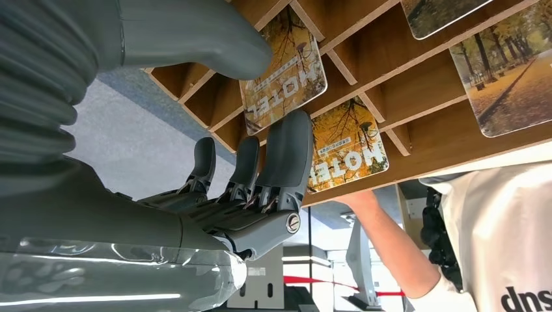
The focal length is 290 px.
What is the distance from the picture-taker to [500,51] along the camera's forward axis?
9.1 cm

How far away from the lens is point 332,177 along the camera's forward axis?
0.438ft

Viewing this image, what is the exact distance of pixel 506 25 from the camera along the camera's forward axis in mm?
91

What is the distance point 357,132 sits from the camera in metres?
0.126

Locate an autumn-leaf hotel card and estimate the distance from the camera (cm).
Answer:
[347, 146], 12.8 cm

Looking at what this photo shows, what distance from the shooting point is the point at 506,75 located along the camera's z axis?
0.296 feet

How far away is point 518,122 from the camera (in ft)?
0.289
